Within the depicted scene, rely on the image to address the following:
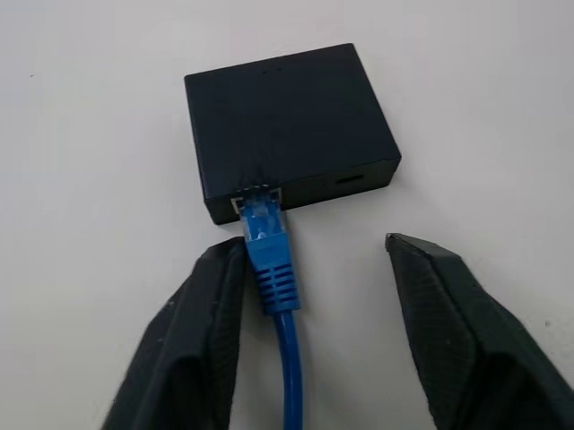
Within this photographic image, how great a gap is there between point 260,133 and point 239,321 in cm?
5.1

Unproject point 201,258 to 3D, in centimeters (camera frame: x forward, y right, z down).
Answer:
(8.7, -2.1, 1.1)

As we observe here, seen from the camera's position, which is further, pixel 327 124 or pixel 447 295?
pixel 327 124

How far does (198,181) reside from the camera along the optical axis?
0.116 m

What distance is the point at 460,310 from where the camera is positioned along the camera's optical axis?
64mm

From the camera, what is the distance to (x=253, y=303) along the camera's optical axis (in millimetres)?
101

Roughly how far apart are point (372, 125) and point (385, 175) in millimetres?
15

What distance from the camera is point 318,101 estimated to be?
10.3 centimetres

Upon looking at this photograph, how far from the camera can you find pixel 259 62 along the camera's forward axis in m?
0.109

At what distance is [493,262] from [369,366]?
4.8 cm

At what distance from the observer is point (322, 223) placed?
10.9 centimetres

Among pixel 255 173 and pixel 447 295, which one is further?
pixel 255 173

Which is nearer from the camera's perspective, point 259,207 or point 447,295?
point 447,295

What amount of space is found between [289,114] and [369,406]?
0.081 m

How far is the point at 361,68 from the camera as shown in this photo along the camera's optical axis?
108 millimetres

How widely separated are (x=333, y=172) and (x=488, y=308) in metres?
0.048

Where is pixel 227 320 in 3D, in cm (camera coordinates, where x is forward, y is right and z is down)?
(7.2, -1.2, 2.1)

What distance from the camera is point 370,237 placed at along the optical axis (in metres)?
0.107

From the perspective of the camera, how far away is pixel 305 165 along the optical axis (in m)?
0.095

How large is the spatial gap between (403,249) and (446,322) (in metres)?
0.028

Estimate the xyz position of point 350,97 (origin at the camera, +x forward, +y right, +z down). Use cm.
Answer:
(10.4, 1.9, -3.5)
